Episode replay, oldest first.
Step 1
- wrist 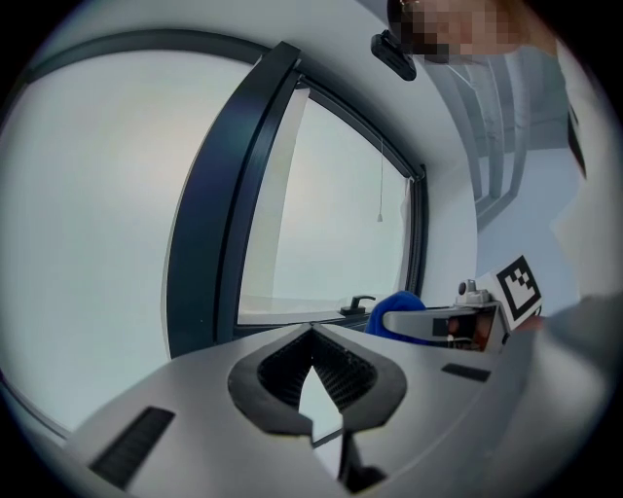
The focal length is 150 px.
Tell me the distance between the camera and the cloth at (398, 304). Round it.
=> 16 centimetres
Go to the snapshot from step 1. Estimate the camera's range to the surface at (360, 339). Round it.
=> 8 centimetres
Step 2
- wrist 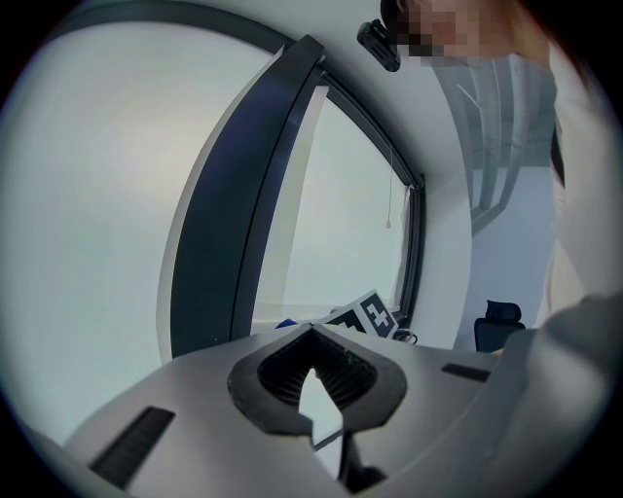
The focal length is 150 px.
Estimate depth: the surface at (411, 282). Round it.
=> 68 centimetres
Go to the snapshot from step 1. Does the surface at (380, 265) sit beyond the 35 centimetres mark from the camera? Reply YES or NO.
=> YES
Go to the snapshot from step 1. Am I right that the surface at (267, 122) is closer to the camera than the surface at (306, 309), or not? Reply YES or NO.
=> YES
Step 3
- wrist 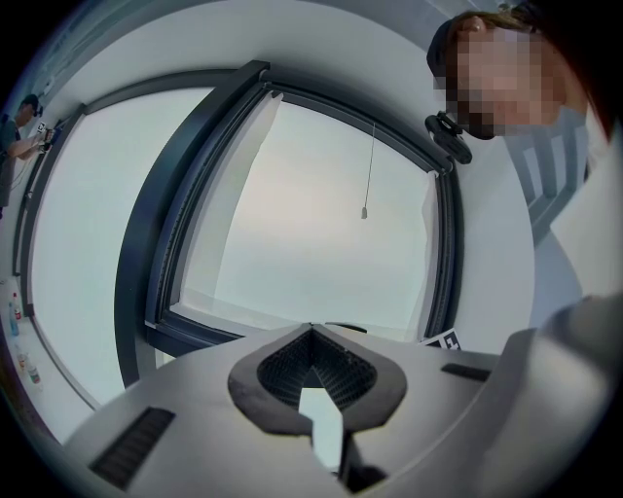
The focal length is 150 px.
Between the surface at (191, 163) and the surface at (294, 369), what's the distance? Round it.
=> 41 centimetres
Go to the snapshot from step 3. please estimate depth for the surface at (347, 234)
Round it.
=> 40 centimetres
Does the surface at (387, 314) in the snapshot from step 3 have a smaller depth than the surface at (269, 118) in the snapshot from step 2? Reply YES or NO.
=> NO
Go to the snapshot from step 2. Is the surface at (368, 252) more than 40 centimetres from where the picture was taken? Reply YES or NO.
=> YES
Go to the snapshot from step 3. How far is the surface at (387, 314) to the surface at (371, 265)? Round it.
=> 17 centimetres
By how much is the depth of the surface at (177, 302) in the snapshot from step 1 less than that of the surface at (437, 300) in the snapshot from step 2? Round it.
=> 43 centimetres
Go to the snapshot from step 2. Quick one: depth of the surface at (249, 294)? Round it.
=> 20 centimetres
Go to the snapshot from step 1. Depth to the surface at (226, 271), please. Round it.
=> 23 centimetres
